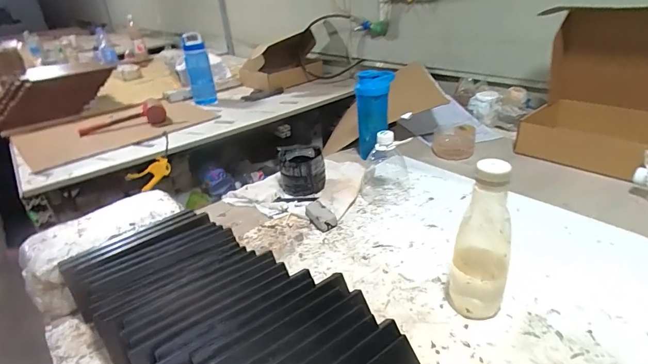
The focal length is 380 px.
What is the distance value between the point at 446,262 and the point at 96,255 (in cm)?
56.2

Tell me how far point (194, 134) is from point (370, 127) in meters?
0.776

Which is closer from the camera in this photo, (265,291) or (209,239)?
(265,291)

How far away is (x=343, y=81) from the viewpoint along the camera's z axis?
75.69 inches

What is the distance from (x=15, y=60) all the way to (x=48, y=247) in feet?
6.266

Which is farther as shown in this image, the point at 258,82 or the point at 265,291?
the point at 258,82

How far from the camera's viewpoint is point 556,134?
0.964m

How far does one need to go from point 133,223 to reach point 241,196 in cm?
29.0

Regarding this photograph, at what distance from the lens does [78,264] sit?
1.876 ft

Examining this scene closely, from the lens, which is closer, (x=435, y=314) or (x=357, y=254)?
(x=435, y=314)

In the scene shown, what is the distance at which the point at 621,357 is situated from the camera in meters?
0.478

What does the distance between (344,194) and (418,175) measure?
0.206 meters

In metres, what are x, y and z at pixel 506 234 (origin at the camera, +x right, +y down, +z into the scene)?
(0.234, 0.068, 0.492)

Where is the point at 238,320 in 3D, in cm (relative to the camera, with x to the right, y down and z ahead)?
(-10.2, 16.6, 45.9)

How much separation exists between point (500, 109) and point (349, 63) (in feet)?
3.082

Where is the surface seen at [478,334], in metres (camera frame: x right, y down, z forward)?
(0.209, 0.207, 0.520)

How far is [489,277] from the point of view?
0.500 meters

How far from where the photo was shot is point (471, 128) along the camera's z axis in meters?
1.109

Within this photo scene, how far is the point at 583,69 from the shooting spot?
1033 mm

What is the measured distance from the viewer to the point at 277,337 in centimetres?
43.4

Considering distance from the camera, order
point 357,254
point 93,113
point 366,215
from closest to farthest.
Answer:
point 357,254, point 366,215, point 93,113

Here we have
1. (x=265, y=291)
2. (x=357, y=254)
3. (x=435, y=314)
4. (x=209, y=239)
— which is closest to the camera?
(x=265, y=291)

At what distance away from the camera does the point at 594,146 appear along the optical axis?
945 mm
